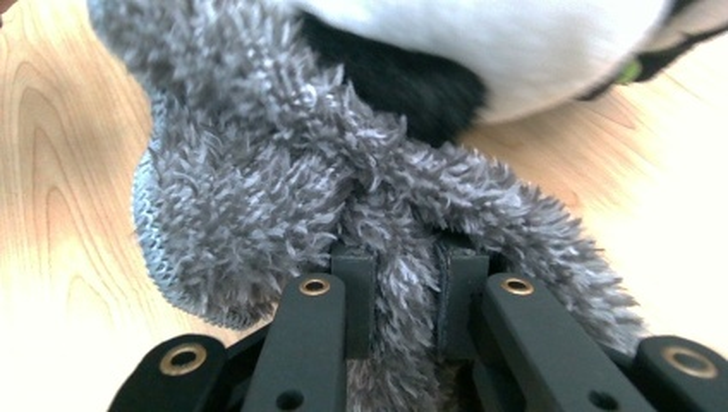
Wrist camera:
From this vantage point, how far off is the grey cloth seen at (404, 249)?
About 8.4cm.
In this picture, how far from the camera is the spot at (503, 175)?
About 8.8cm.
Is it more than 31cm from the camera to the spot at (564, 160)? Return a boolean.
False
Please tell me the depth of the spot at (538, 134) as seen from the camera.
About 20.4cm.
